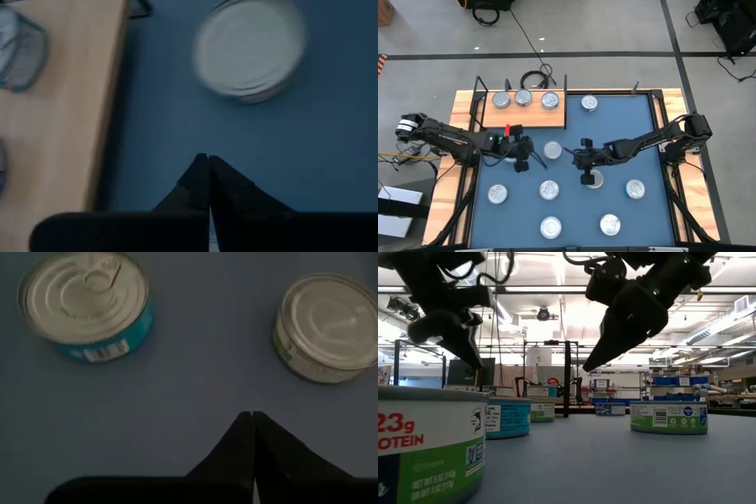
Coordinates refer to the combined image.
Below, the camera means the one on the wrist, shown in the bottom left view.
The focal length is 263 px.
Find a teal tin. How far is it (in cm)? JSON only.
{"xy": [86, 297], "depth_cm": 18.2}
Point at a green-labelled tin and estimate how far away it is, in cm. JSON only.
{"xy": [334, 324], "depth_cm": 19.5}
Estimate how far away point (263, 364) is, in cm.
21.1
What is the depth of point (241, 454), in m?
0.069
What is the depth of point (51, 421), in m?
0.176
